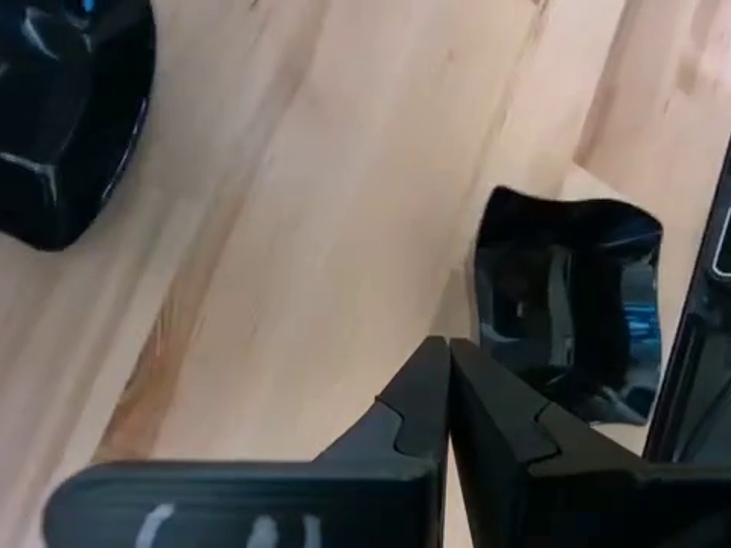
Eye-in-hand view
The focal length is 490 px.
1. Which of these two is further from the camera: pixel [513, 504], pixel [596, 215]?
Pixel [596, 215], by depth.
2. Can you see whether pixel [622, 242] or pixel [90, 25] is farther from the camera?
I think pixel [622, 242].
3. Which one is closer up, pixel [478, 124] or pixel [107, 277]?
Looks like pixel [107, 277].
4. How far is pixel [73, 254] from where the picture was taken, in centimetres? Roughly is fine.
That's 15 centimetres.
